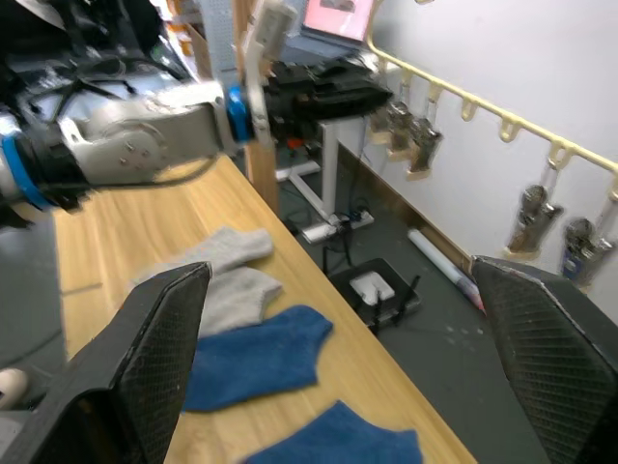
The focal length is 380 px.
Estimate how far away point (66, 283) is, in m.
0.47
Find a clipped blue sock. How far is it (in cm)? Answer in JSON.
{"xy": [245, 362], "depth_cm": 37.9}
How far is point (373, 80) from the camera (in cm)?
31.0
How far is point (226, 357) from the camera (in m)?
0.38
